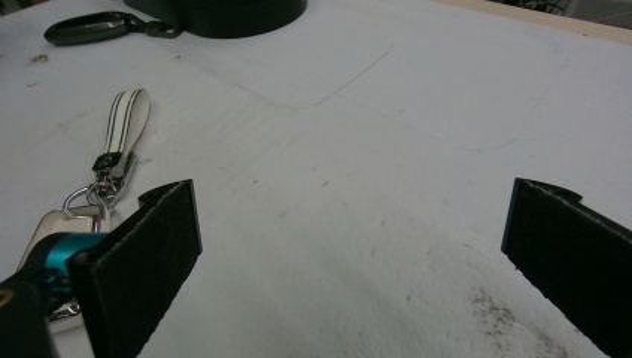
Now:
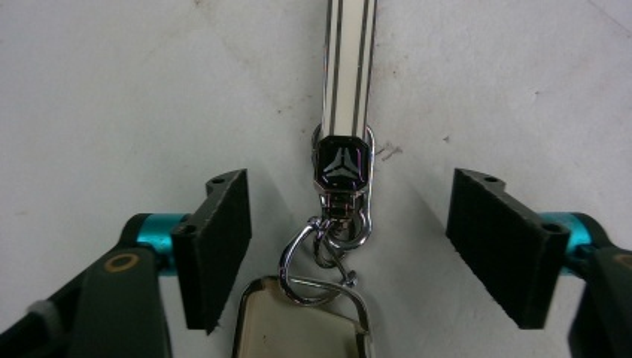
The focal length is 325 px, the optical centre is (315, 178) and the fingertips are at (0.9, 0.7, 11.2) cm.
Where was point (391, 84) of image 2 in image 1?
[153, 136]
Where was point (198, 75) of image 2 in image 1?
[53, 152]
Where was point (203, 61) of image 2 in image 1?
[57, 146]
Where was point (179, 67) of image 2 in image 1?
[43, 151]
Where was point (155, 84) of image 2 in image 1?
[26, 160]
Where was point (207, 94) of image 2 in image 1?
[55, 158]
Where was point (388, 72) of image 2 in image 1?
[152, 132]
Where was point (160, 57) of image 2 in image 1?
[33, 149]
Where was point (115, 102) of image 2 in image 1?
out of view
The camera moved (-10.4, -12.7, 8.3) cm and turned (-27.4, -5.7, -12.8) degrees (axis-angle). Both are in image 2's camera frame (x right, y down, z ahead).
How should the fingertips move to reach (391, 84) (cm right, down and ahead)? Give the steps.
Match in image 1: (153, 136)
Lens distortion: small
Corrected for the turn = (153, 136) rotated by (27.4, 5.7, 12.8) degrees = (195, -81)
Disparity in x = 195 − 391 = -196 px
Pixels from centre = 195 − 315 = -120 px
Depth = (focal length × move right − pixels from centre × move ahead) ÷ disparity = (325 × (-10.4) − (-120) × 8.3) ÷ (-196) = (-3380 − (-996)) ÷ (-196) = -2384 ÷ (-196) = 12.2 cm
Right of the camera = (x − centre x) × depth ÷ focal length = (391 − 315) × 12.2 ÷ 325 = 2.9 cm
Down from the camera = (y − centre y) × depth ÷ focal length = (84 − 178) × 12.2 ÷ 325 = -3.5 cm
Offset = (right, down, depth) − fingertips = (2.9, -3.5, 12.2) − (0.9, 0.7, 11.2) = (2.0, -4.2, 1.0) cm
Would the fingertips close on that exact spot? no
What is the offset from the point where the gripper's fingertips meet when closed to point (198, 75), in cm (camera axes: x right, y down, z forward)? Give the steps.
Match in image 1: (53, 152)
Lens distortion: small
Corrected for the turn = (53, 152) rotated by (27.4, 5.7, 12.8) degrees = (86, -82)
Disparity in y = -82 − 75 = -157 px
Pixels from centre = -82 − 178 = -260 px
Depth = (focal length × move down − pixels from centre × move ahead) ÷ disparity = (325 × (-12.7) − (-260) × 8.3) ÷ (-157) = (-4127.5 − (-2158)) ÷ (-157) = -1969.5 ÷ (-157) = 12.5 cm
Right of the camera = (x − centre x) × depth ÷ focal length = (198 − 315) × 12.5 ÷ 325 = -4.5 cm
Down from the camera = (y − centre y) × depth ÷ focal length = (75 − 178) × 12.5 ÷ 325 = -4.0 cm
Offset = (right, down, depth) − fingertips = (-4.5, -4.0, 12.5) − (0.9, 0.7, 11.2) = (-5.4, -4.7, 1.3) cm
Would the fingertips close on that exact spot? no
